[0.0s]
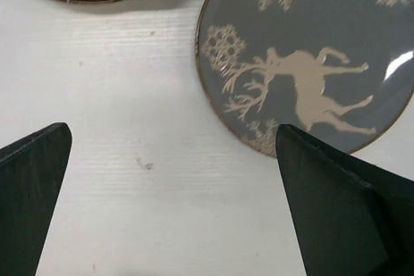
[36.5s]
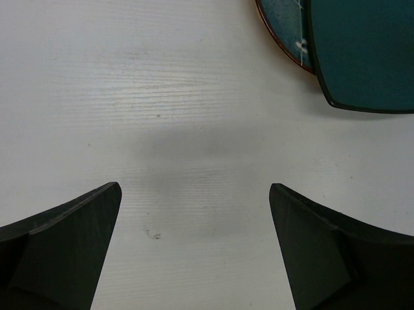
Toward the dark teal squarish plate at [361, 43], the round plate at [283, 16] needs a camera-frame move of 7 cm right, 2 cm down and 0 cm forward.
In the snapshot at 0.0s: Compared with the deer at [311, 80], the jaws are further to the left in the image.
